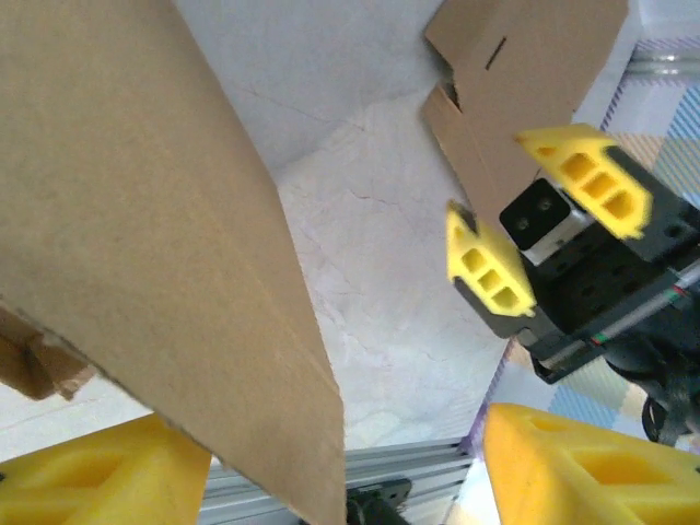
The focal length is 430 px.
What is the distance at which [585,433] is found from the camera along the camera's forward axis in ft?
0.241

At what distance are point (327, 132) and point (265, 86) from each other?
5.9 cm

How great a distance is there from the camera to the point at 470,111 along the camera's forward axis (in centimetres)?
39.7

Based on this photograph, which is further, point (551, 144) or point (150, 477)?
point (551, 144)

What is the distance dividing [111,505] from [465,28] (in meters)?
0.391

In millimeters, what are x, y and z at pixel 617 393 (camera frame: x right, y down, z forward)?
(410, 194, 636)

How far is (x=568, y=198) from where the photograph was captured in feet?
0.860

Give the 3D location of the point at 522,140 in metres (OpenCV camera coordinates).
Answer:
(0.079, -0.054, 0.189)

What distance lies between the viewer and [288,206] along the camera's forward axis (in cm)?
29.8

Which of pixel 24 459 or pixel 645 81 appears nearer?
pixel 24 459

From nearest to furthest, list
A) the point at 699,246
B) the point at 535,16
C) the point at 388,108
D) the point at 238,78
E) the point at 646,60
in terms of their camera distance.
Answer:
the point at 699,246 < the point at 238,78 < the point at 388,108 < the point at 535,16 < the point at 646,60

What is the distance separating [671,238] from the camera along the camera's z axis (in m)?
0.175

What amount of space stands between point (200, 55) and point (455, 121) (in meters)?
0.240

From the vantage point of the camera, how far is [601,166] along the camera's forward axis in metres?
0.176

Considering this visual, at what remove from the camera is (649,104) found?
718mm

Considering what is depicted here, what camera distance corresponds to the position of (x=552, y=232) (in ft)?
0.863

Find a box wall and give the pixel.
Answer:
(142,219)

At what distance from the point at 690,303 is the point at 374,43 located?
25.1 cm
